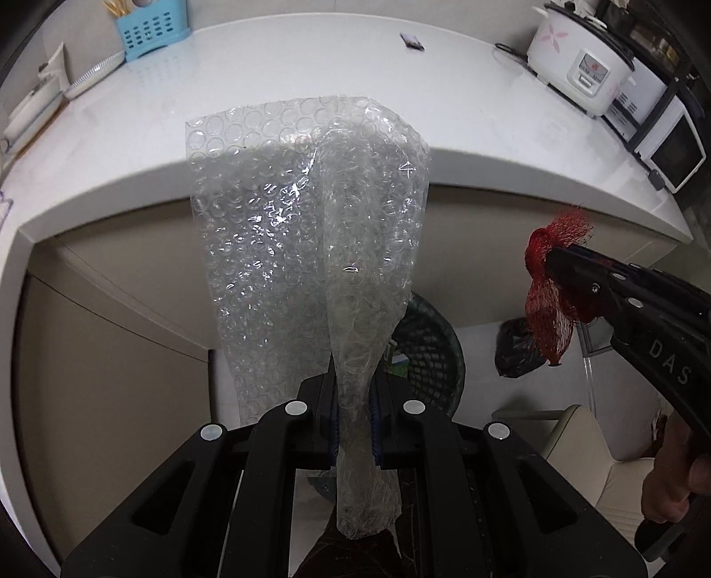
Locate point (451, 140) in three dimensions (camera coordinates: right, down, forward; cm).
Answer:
(7.1, -10.8, 16.6)

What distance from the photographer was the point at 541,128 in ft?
0.70

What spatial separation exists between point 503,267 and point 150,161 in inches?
20.63

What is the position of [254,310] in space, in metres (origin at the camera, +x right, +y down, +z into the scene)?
(-0.052, 0.010, 0.137)

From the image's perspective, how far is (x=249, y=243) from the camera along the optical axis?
5.61 inches

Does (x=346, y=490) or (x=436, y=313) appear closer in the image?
(x=346, y=490)

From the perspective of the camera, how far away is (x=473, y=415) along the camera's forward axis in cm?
89.2

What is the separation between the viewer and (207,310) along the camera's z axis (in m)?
0.48

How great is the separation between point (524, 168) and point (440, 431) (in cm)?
24.0

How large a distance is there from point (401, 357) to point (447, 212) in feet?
1.25

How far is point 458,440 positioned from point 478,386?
3.391 ft

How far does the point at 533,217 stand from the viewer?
0.30 meters

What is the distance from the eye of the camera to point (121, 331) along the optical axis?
0.37 meters

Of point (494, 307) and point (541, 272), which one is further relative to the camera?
point (494, 307)

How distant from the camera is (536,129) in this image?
8.21 inches

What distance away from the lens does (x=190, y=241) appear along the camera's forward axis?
0.892 feet
